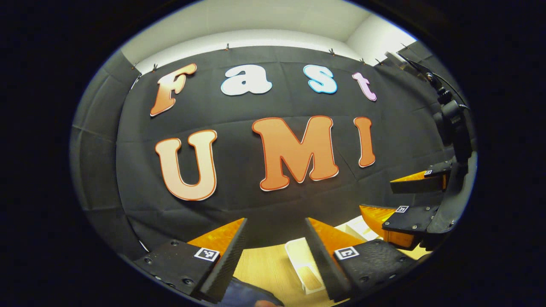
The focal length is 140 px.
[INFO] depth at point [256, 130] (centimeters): 53.3
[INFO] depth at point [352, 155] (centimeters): 66.6
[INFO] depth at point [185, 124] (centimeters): 48.8
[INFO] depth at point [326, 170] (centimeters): 61.3
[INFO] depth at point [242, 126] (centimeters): 52.9
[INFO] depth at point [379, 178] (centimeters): 74.5
